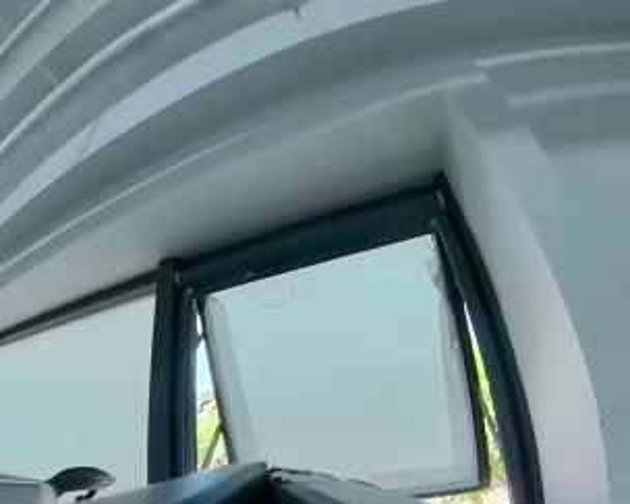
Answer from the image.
- What depth would a depth sensor at the camera report for the surface at column 146, row 113? Measure in cm. Roughly is fine. Say it as you would aloud.
- Seventy centimetres
- How far does the camera sit from the surface at column 448, row 498? Measure in cm. Roughly is fine. Say it as you would aloud.
- Seventy-three centimetres
- The surface at column 295, row 318 is it farther from camera than the surface at column 465, row 135? Answer yes or no.
- Yes
- How far does the camera sit from the surface at column 353, row 463? Measure in cm. Roughly is fine. Say it as you would aloud.
- Eighty-four centimetres
- Say the depth of the surface at column 351, row 206. Measure in cm. Roughly is fine. Say it as you would aloud.
- Ninety-six centimetres
- Range to the surface at column 311, row 84? Measure in cm. Roughly is fine. Say it as you would aloud.
- Seventy-four centimetres
